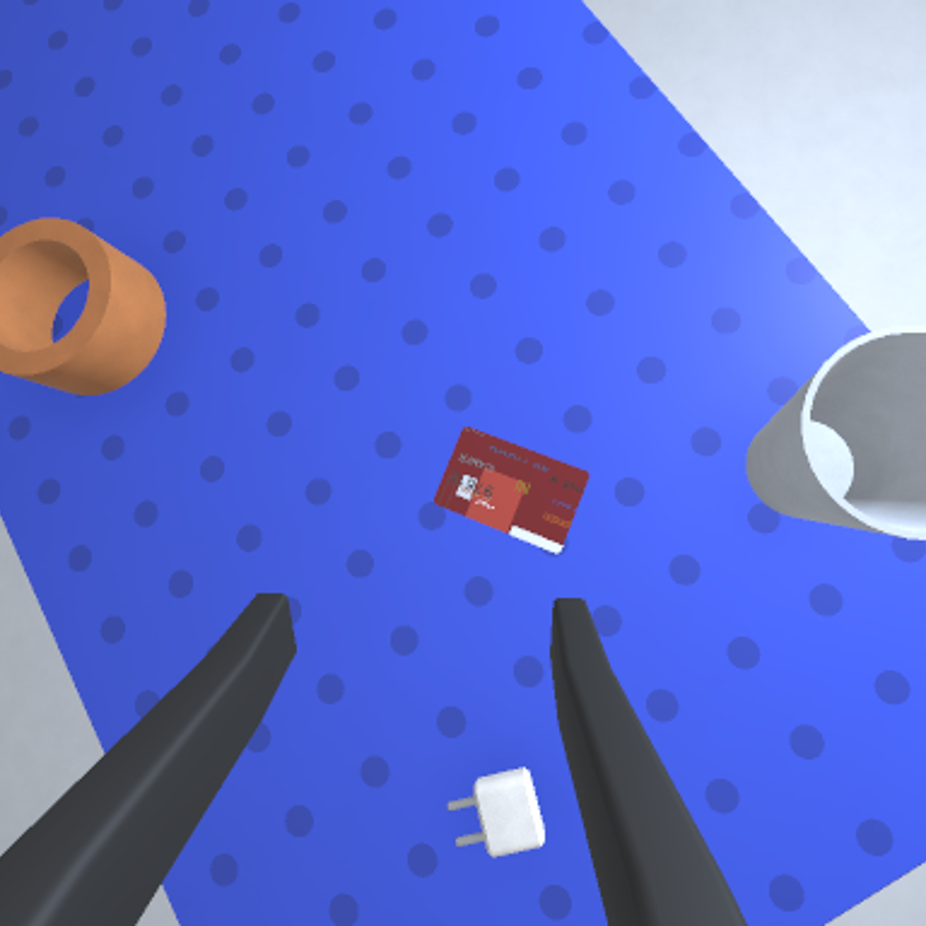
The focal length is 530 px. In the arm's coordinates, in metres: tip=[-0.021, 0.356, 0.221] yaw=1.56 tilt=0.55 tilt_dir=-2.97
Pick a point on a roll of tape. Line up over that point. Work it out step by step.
Roll of tape: at (34, 295)
Spot straight below the gripper: (506, 573)
Gap right in the image ≈ -0.335 m
Gap up in the image ≈ 0.187 m
Image right, in the arm's axes = (cos(yaw), sin(yaw)) = (cos(1.56), sin(1.56)) = (0.011, 1.000)
Image up, in the arm's axes = (-sin(yaw), cos(yaw)) = (-1.000, 0.011)
Move = gap right * image right + gap up * image up = -0.335 * (0.011, 1.000) + 0.187 * (-1.000, 0.011) = (-0.191, -0.333) m
New position = tip + move = (-0.021, 0.356) + (-0.191, -0.333) = (-0.212, 0.023) m
Length of the move = sqrt((-0.191)^2 + (-0.333)^2) = 0.384 m
Already lined up (within 0.02 m)? 0.384 >= 0.02, so no
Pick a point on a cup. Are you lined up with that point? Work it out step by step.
Cup: at (903, 437)
Spot straight below the gripper: (506, 573)
Gap right in the image ≈ 0.205 m
Gap up in the image ≈ 0.073 m
Image right, in the arm's axes = (cos(yaw), sin(yaw)) = (cos(1.56), sin(1.56)) = (0.011, 1.000)
Image up, in the arm's axes = (-sin(yaw), cos(yaw)) = (-1.000, 0.011)
Move = gap right * image right + gap up * image up = 0.205 * (0.011, 1.000) + 0.073 * (-1.000, 0.011) = (-0.071, 0.206) m
New position = tip + move = (-0.021, 0.356) + (-0.071, 0.206) = (-0.092, 0.562) m
Length of the move = sqrt((-0.071)^2 + 0.206^2) = 0.218 m
Lined up (within 0.02 m)? 0.218 >= 0.02, so no
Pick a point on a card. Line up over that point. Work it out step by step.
Card: at (512, 488)
Spot straight below the gripper: (506, 573)
Gap right in the image ≈ 0.003 m
Gap up in the image ≈ 0.052 m
Image right, in the arm's axes = (cos(yaw), sin(yaw)) = (cos(1.56), sin(1.56)) = (0.011, 1.000)
Image up, in the arm's axes = (-sin(yaw), cos(yaw)) = (-1.000, 0.011)
Move = gap right * image right + gap up * image up = 0.003 * (0.011, 1.000) + 0.052 * (-1.000, 0.011) = (-0.052, 0.004) m
New position = tip + move = (-0.021, 0.356) + (-0.052, 0.004) = (-0.073, 0.360) m
Length of the move = sqrt((-0.052)^2 + 0.004^2) = 0.052 m
Already lined up (within 0.02 m)? 0.052 >= 0.02, so no
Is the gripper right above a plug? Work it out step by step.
Plug: at (505, 813)
Spot straight below the gripper: (506, 573)
Gap right in the image ≈ 0.001 m
Gap up in the image ≈ -0.129 m
Image right, in the arm's axes = (cos(yaw), sin(yaw)) = (cos(1.56), sin(1.56)) = (0.011, 1.000)
Image up, in the arm's axes = (-sin(yaw), cos(yaw)) = (-1.000, 0.011)
Move = gap right * image right + gap up * image up = 0.001 * (0.011, 1.000) + (-0.129) * (-1.000, 0.011) = (0.129, 0.000) m
New position = tip + move = (-0.021, 0.356) + (0.129, 0.000) = (0.108, 0.356) m
Length of the move = sqrt(0.129^2 + 0.000^2) = 0.129 m
Lined up (within 0.02 m)? 0.129 >= 0.02, so no
